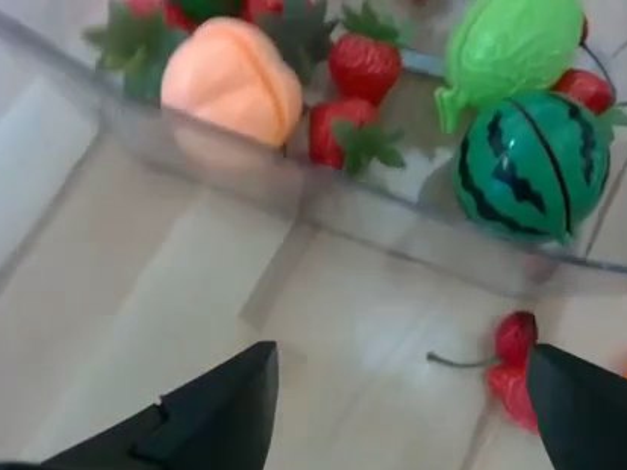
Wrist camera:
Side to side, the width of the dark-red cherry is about 0.7 inches.
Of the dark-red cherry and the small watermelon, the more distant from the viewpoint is the dark-red cherry.
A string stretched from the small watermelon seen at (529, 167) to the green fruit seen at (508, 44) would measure 2.5 inches.
